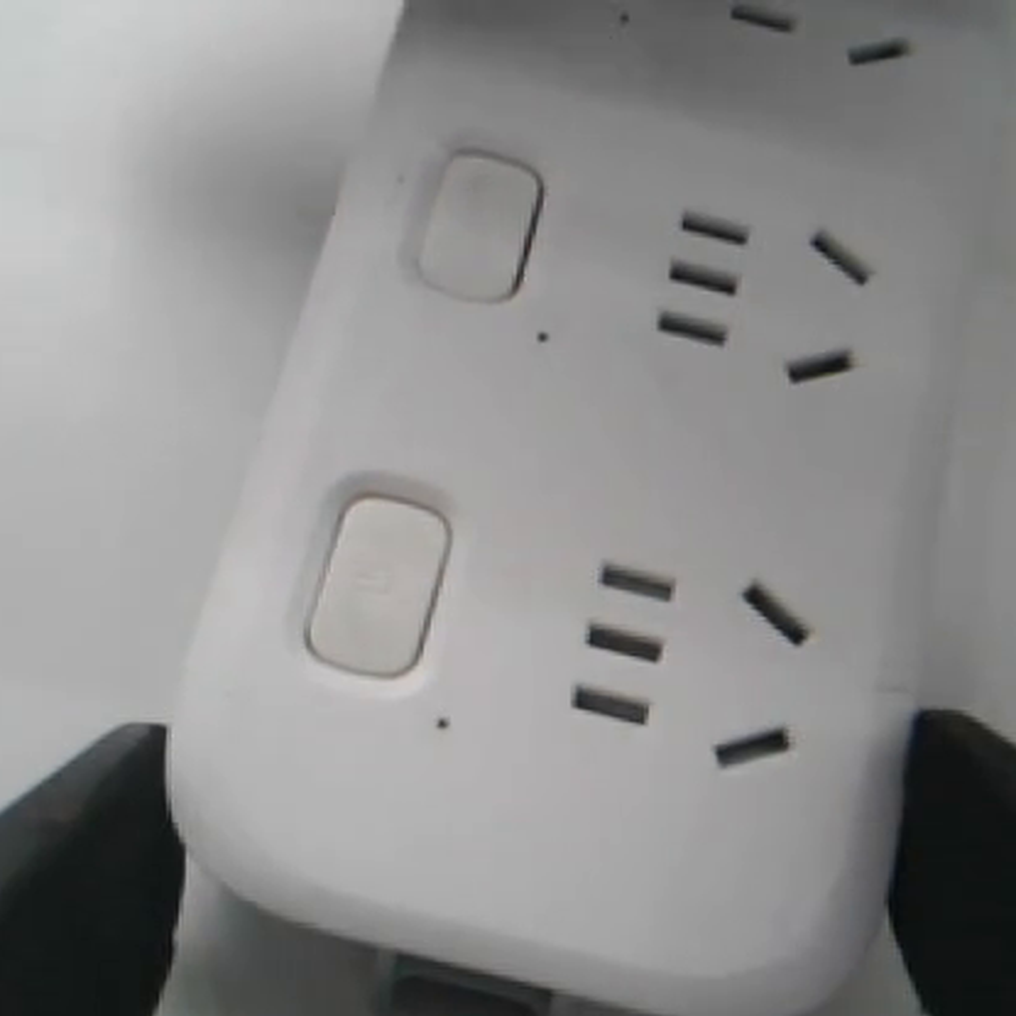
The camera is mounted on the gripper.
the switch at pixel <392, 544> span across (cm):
1
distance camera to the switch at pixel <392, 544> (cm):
11
